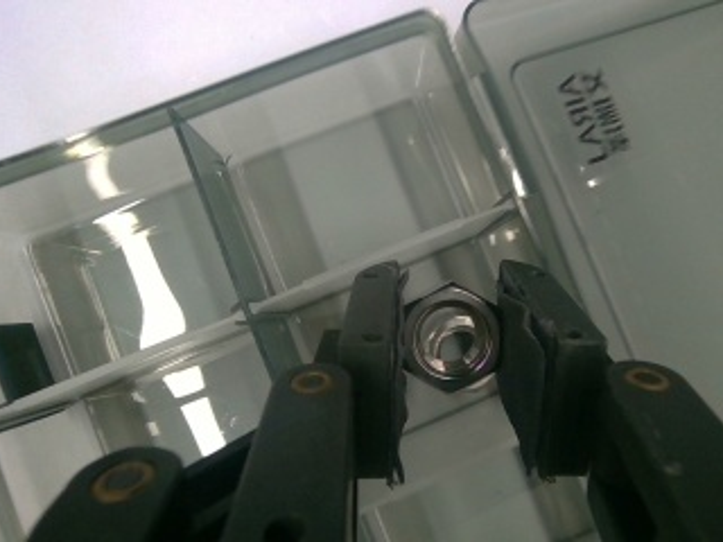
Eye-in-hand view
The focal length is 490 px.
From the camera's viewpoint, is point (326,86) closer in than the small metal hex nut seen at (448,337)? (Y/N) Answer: N.
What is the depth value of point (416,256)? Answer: About 13.8 centimeters.
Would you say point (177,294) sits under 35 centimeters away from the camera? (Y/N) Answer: Y.
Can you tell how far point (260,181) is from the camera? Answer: About 14.8 centimeters.
